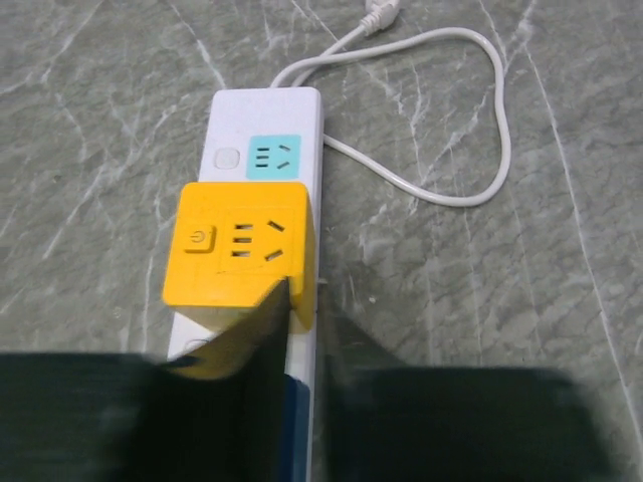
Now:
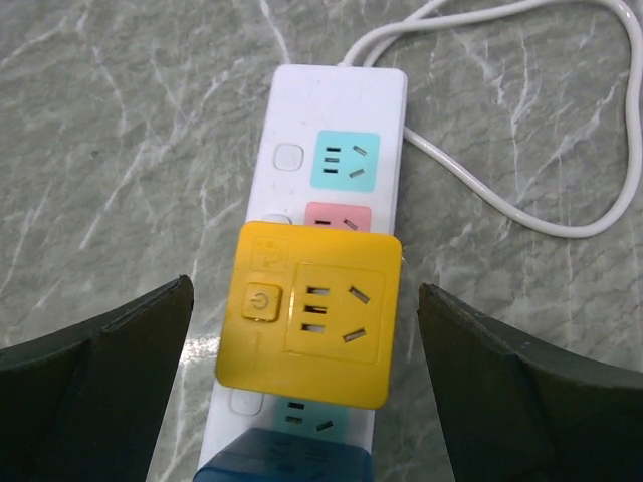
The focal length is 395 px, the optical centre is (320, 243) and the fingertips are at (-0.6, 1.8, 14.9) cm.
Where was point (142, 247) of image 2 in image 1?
[102, 251]
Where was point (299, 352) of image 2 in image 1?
[231, 272]
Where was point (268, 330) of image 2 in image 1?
[205, 259]
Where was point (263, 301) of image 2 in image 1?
[200, 236]
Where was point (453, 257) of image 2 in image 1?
[373, 232]
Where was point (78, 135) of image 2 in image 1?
[42, 164]
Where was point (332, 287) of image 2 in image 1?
[255, 223]
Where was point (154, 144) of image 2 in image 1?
[112, 166]
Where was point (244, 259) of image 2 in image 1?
[185, 210]
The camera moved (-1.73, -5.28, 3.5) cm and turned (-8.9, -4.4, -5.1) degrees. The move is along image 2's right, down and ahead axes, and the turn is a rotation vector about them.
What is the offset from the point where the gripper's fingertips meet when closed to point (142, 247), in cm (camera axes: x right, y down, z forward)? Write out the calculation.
Same point in image 1: (102, 251)
Lens distortion: small
Without the rotation = (102, 251) rotated by (8.9, 4.4, 5.1) degrees = (140, 173)
Disparity in y = 173 − 247 = -74 px
Pixels from centre = 173 − 243 = -70 px
Depth = (focal length × move down − pixels from centre × move ahead) ÷ disparity = (395 × (-5.28) − (-70) × 3.5) ÷ (-74) = (-2085.6 − (-245)) ÷ (-74) = -1840.6 ÷ (-74) = 24.9 cm
Right of the camera = (x − centre x) × depth ÷ focal length = (142 − 320) × 24.9 ÷ 395 = -11.2 cm
Down from the camera = (y − centre y) × depth ÷ focal length = (247 − 243) × 24.9 ÷ 395 = 0.3 cm
Offset = (right, down, depth) − fingertips = (-11.2, 0.3, 24.9) − (-0.6, 1.8, 14.9) = (-10.6, -1.5, 10.0) cm
Between the fingers? no
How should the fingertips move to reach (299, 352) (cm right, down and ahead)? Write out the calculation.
Same point in image 1: (231, 272)
Lens distortion: small
Without the rotation = (231, 272) rotated by (8.9, 4.4, 5.1) degrees = (263, 204)
Disparity in y = 204 − 352 = -148 px
Pixels from centre = 204 − 243 = -39 px
Depth = (focal length × move down − pixels from centre × move ahead) ÷ disparity = (395 × (-5.28) − (-39) × 3.5) ÷ (-148) = (-2085.6 − (-136.5)) ÷ (-148) = -1949.1 ÷ (-148) = 13.2 cm
Right of the camera = (x − centre x) × depth ÷ focal length = (299 − 320) × 13.2 ÷ 395 = -0.7 cm
Down from the camera = (y − centre y) × depth ÷ focal length = (352 − 243) × 13.2 ÷ 395 = 3.6 cm
Offset = (right, down, depth) − fingertips = (-0.7, 3.6, 13.2) − (-0.6, 1.8, 14.9) = (-0.1, 1.8, -1.7) cm
Between the fingers? maybe
